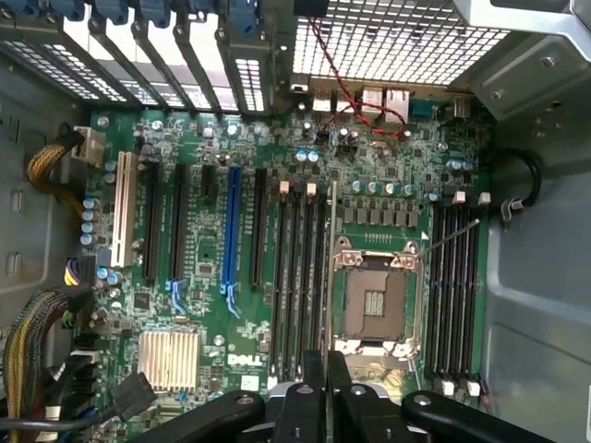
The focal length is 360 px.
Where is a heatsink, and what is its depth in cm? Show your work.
Location: (167, 353)
Opposite edges: (138, 361), (199, 361)
Size in pixels = 199 − 138 = 61 px
Physical size ≈ 4.5 cm
Depth = focal length × physical size / size in pixels = 360 × 4.5 / 61 = 26.6 cm
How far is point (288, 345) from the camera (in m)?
0.28
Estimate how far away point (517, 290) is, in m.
0.26
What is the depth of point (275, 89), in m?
0.26
